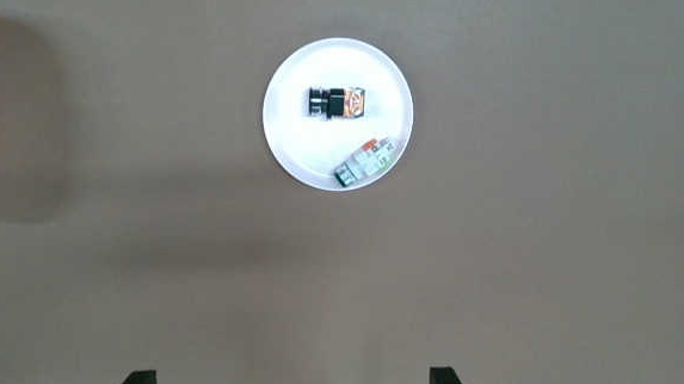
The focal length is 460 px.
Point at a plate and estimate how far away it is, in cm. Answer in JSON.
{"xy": [309, 144], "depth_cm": 58.7}
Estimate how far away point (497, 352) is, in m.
0.667
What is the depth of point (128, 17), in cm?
54.8
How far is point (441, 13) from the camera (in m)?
0.551
